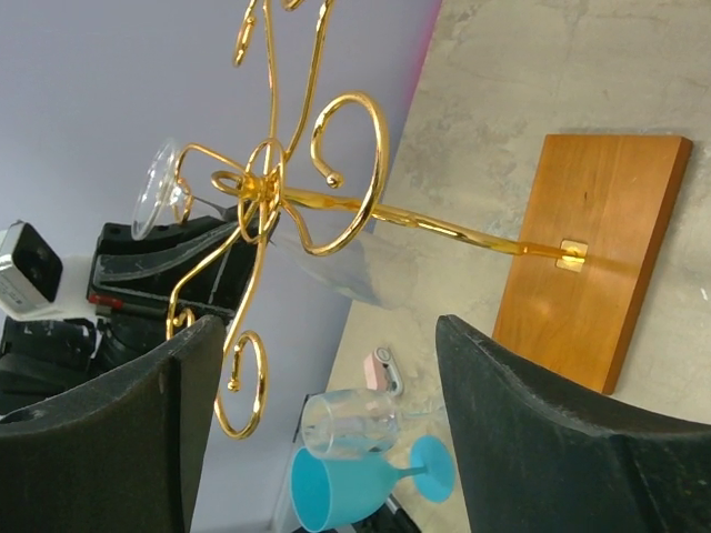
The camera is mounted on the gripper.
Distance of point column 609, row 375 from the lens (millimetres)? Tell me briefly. Point column 609, row 375 sits 400 mm from the camera.
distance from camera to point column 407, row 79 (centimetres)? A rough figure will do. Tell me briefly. From the viewpoint of this photo, point column 407, row 79 is 70 cm away.
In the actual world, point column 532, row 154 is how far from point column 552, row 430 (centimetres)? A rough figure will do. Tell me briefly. Point column 532, row 154 and point column 552, row 430 are 48 cm apart.
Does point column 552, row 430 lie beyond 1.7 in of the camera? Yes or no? yes
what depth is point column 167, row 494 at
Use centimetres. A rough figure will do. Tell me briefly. In camera coordinates, point column 167, row 494 has a depth of 10 cm.
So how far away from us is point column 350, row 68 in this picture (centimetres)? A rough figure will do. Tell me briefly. The distance from the camera to point column 350, row 68 is 65 cm.
